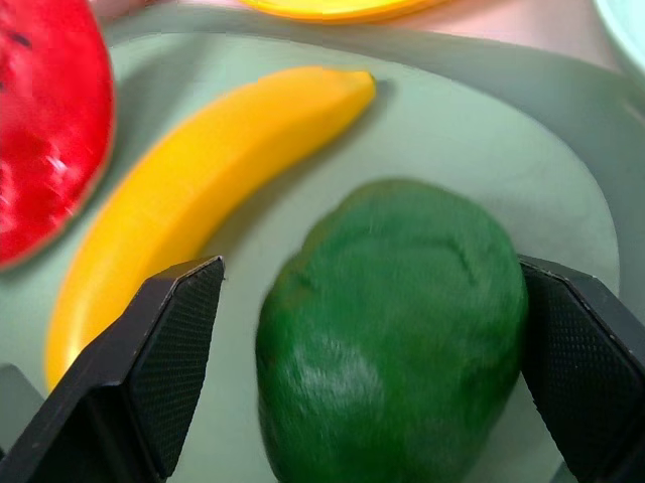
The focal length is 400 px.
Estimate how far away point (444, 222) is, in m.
0.079
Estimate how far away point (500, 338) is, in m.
0.073
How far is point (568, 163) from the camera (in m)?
0.116
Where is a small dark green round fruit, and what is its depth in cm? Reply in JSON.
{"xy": [393, 311], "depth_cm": 7.0}
